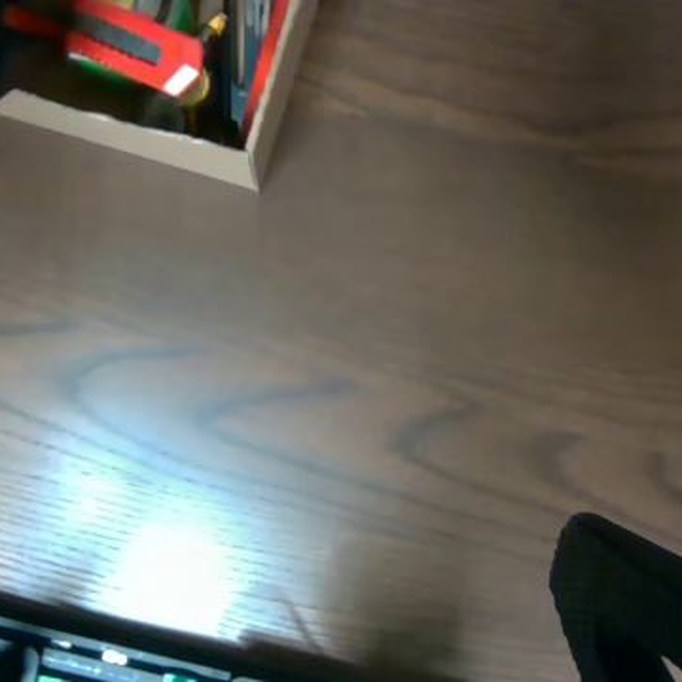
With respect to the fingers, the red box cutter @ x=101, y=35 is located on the left.
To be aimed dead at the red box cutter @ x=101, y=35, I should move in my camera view up.
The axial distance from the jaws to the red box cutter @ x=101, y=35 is 20.5cm.
